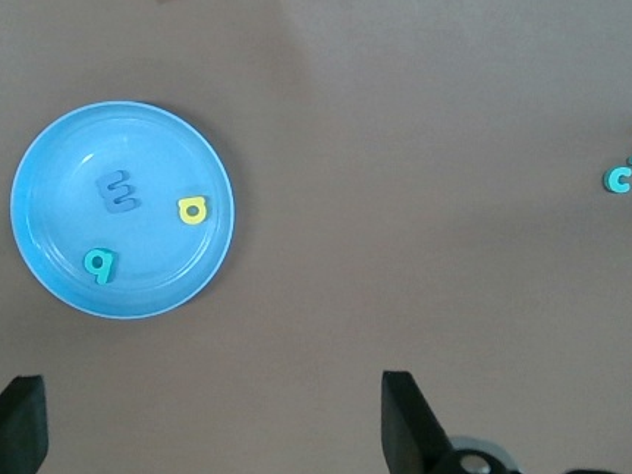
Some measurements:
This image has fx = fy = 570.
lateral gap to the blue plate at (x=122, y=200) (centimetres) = 11.0 left
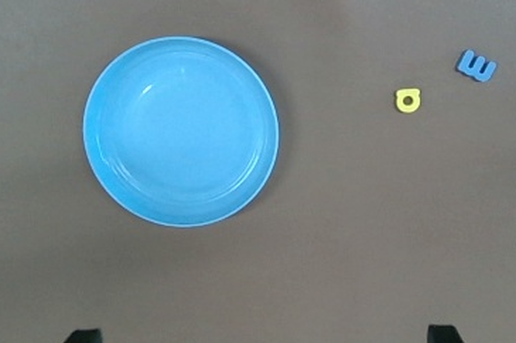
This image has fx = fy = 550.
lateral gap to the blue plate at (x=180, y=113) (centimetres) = 11.9 left
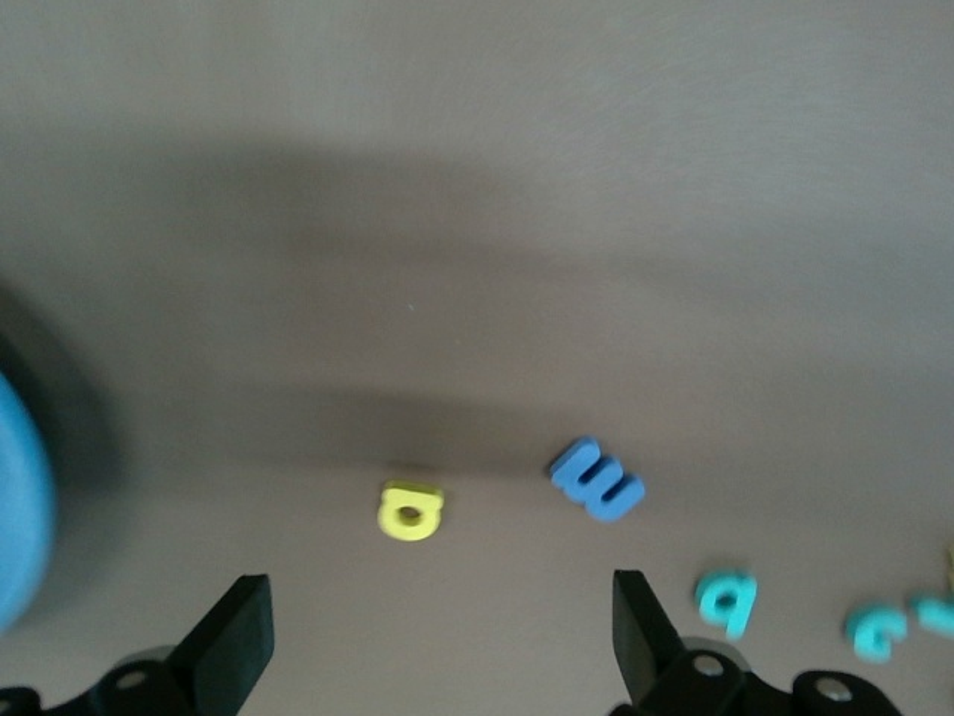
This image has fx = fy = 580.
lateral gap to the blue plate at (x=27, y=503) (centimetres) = 17.3 left
